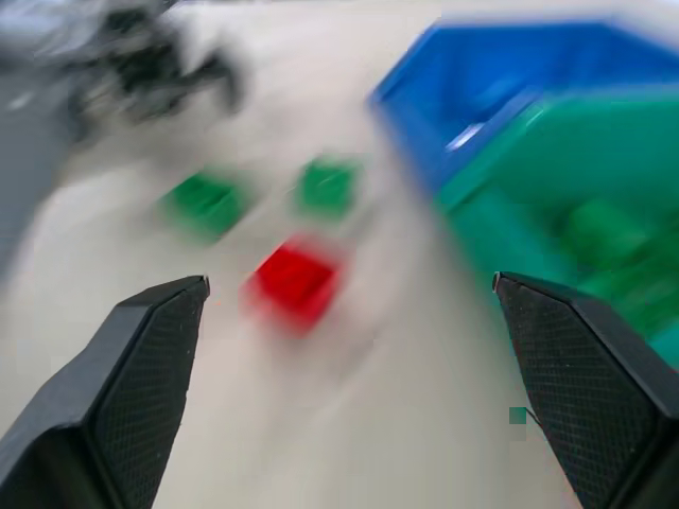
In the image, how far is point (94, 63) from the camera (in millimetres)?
263

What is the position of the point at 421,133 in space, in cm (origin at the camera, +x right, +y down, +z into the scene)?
(5.5, -7.5, 26.1)

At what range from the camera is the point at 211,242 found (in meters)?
0.247

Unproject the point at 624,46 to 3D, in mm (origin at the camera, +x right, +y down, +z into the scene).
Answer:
(207, -148, 295)

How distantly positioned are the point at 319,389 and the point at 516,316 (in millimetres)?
108

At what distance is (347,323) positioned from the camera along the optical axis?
0.666 ft

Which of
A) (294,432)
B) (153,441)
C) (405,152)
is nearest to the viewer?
(153,441)

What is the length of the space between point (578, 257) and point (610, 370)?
0.570ft

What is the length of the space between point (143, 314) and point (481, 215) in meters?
0.172

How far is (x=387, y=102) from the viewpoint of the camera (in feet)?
0.993

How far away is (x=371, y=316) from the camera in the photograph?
0.677ft

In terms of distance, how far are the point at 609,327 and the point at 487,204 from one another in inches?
5.64

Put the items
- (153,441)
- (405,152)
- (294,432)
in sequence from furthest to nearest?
(405,152), (294,432), (153,441)

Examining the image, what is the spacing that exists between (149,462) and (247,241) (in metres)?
0.186

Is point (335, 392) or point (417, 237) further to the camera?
point (417, 237)

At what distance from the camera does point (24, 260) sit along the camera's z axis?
23.5 cm

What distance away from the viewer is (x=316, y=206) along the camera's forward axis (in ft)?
0.842

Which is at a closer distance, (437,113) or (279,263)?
(279,263)

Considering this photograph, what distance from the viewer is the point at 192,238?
0.819 ft

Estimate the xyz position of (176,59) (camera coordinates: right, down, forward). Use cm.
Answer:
(-10.0, -12.4, 26.5)

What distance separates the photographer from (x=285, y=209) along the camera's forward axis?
0.269 m

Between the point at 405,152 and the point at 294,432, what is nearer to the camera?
the point at 294,432

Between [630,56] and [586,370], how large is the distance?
1.046ft
